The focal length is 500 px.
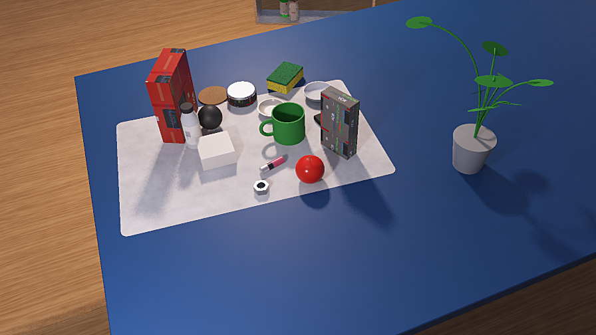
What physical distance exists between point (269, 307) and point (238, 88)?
26.65 inches

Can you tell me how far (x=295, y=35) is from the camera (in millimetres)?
1677

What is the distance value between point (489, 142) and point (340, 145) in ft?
1.135

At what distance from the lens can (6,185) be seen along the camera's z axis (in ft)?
7.262

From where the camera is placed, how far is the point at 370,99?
141.9 cm

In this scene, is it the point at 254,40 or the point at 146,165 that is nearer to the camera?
the point at 146,165

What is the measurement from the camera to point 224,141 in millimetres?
1253

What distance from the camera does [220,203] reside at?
45.74 inches

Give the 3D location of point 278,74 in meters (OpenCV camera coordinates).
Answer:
(-0.057, -0.273, 1.459)

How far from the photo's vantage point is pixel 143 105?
56.48 inches

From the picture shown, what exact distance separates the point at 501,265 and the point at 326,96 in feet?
1.733

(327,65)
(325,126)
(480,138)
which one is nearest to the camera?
(480,138)

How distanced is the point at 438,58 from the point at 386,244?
74.3 centimetres

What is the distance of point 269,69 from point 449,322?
40.69 inches

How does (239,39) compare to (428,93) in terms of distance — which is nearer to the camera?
(428,93)

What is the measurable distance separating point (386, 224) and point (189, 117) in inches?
21.29

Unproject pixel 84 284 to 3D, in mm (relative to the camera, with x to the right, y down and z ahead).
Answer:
(-787, 432, 1838)

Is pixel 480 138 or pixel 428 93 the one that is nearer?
pixel 480 138

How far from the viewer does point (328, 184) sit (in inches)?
46.93

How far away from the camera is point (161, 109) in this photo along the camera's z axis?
4.050 ft

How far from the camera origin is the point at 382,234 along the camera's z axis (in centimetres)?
108.3

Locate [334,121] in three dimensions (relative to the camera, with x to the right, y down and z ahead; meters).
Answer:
(0.088, -0.111, 1.197)

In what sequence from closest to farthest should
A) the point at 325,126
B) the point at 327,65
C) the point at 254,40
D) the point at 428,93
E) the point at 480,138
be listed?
1. the point at 480,138
2. the point at 325,126
3. the point at 428,93
4. the point at 327,65
5. the point at 254,40
